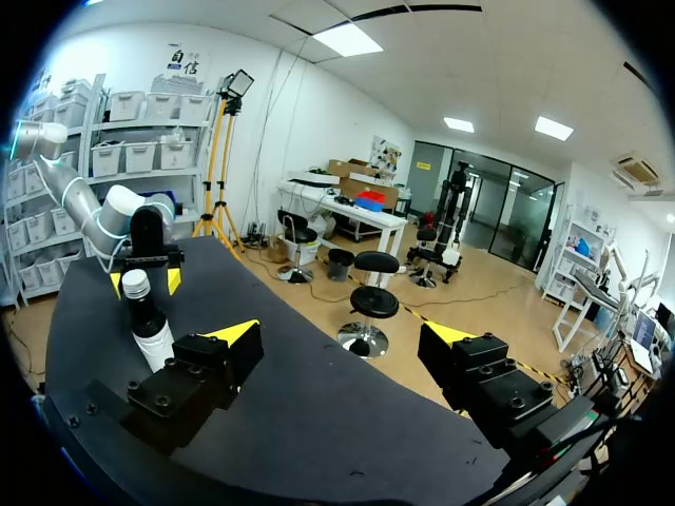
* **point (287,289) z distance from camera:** 6 feet
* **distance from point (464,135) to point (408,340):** 14 feet
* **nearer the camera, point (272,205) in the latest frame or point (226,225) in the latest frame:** point (226,225) in the latest frame
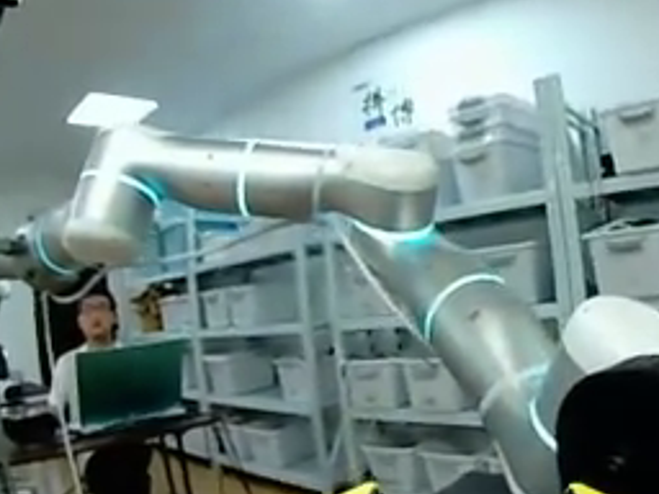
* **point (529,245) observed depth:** 6 feet
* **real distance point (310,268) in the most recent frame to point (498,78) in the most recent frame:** 4 feet
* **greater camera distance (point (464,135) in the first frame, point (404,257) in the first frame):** point (464,135) in the first frame
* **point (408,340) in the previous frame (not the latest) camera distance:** 5 feet
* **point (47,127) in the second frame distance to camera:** 13 feet
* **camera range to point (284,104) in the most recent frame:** 12 feet
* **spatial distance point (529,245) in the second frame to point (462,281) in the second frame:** 5 feet
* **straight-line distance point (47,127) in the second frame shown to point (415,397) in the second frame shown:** 12 feet
